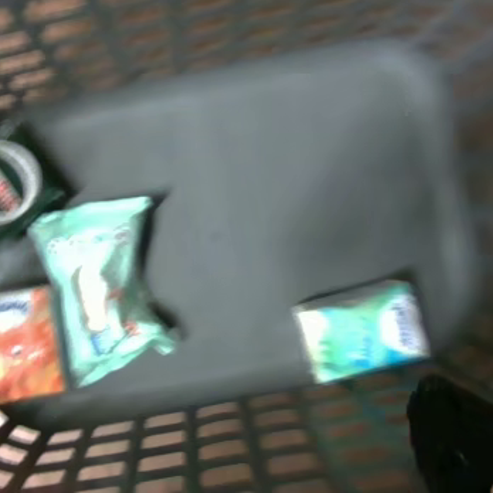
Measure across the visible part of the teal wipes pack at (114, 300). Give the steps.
Real span ≈ 10.7 cm
Opposite edges: (86, 205), (131, 358)
Apparent span = sqrt((131 - 86)^2 + (358 - 205)^2) = 159 px
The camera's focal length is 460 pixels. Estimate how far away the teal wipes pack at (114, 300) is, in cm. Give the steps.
Depth = focal length * real span / apparent span = 460 * 10.7 / 159 = 31.0 cm
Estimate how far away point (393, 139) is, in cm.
32.8
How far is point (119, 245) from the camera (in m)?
0.302
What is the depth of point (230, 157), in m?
0.329
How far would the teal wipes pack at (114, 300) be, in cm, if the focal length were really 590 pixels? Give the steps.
Depth = focal length * real span / apparent span = 590 * 10.7 / 159 = 39.7 cm
